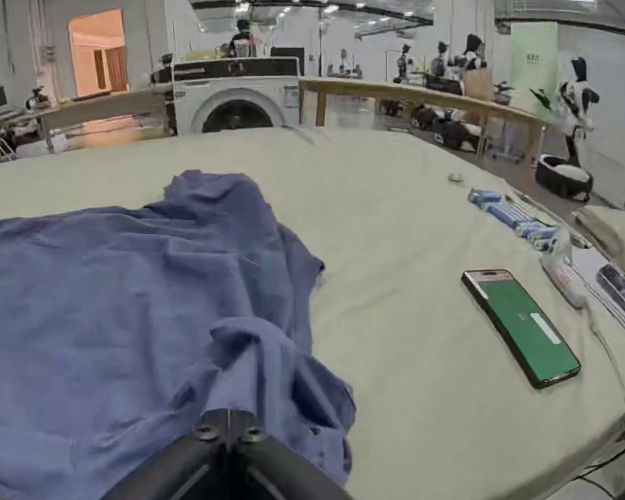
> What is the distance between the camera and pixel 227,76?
The camera sees pixel 227,76 at a depth of 122.9 centimeters.
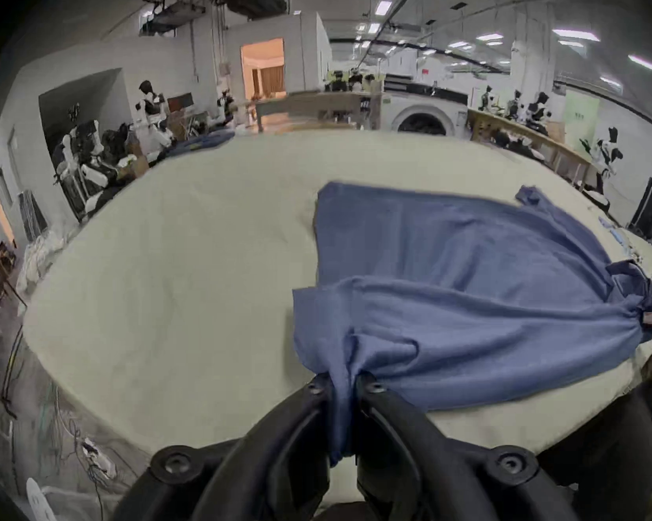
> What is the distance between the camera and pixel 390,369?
The camera sees pixel 390,369 at a depth of 12.2 centimeters.
